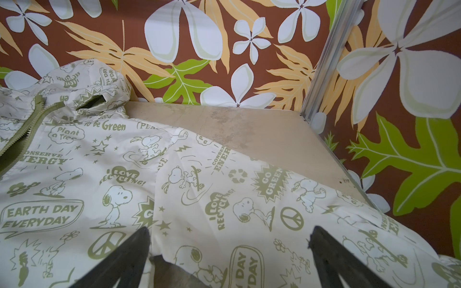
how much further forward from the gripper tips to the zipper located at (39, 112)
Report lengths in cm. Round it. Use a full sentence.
Along where the gripper points, the separation between its tips and the zipper located at (39, 112) is 21 cm.
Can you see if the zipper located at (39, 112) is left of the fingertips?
yes
